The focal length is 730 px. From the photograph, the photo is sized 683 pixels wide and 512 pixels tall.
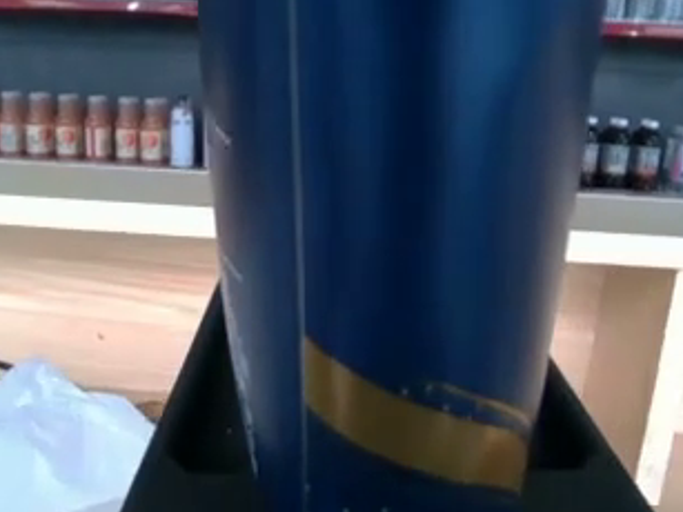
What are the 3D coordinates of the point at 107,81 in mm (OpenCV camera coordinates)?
(-649, -484, 1991)

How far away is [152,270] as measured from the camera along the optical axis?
50.3 centimetres

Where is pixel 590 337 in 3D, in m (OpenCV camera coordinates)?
(0.171, 0.056, 0.505)

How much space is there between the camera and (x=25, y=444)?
0.892 ft

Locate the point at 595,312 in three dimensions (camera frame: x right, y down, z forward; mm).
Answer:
(171, 39, 498)

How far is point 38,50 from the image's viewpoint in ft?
6.371

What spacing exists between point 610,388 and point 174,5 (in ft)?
5.079

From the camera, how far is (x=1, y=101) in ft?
5.923

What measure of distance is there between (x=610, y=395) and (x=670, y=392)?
4.6cm

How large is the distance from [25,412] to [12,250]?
24.5 centimetres

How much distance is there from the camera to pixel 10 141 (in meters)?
1.811

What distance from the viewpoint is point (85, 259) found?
50.1 cm

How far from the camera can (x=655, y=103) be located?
202.2 centimetres

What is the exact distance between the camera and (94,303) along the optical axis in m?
0.513

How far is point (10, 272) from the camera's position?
506 mm
